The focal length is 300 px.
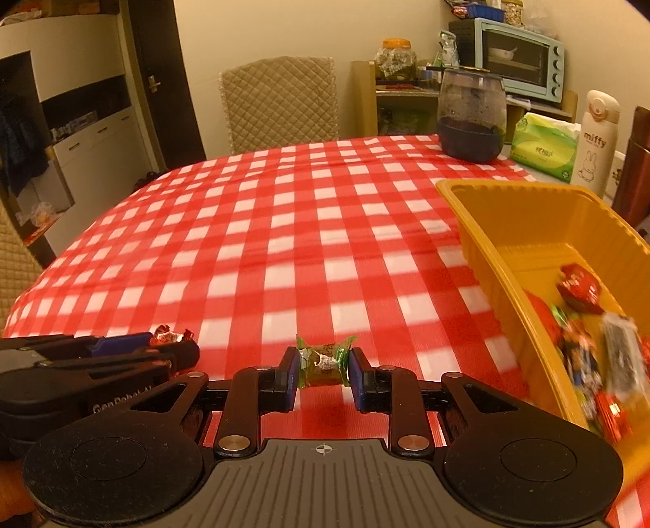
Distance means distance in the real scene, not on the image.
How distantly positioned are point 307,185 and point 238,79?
0.840 metres

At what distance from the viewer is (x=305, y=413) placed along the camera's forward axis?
17.6cm

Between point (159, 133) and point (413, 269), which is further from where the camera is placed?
point (159, 133)

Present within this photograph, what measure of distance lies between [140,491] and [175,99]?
329.0 centimetres

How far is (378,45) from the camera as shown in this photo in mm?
1059

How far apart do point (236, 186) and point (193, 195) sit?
0.243ft

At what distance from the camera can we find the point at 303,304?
251 mm

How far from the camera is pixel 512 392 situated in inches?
6.51

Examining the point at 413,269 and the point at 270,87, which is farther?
the point at 270,87

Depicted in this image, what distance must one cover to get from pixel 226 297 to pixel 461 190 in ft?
0.774

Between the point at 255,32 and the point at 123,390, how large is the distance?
1408mm

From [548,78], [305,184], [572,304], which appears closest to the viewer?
[572,304]

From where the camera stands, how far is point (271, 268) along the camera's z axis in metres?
0.289

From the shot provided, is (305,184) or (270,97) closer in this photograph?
(305,184)

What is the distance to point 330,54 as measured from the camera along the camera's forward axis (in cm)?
109.0

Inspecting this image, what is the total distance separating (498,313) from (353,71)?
125.1 cm

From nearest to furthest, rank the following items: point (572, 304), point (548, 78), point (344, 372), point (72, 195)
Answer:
1. point (344, 372)
2. point (572, 304)
3. point (548, 78)
4. point (72, 195)

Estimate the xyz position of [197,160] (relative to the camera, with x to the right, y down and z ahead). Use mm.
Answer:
(-1321, -1092, 2878)

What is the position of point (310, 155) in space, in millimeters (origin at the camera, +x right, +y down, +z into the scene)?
(-27, -200, 540)

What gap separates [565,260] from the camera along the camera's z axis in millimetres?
259

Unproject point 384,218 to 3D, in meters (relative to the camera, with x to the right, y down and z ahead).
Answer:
(0.068, -0.052, 0.342)

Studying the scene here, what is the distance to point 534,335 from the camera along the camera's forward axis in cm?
12.8

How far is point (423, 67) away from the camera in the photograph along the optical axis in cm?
88.1
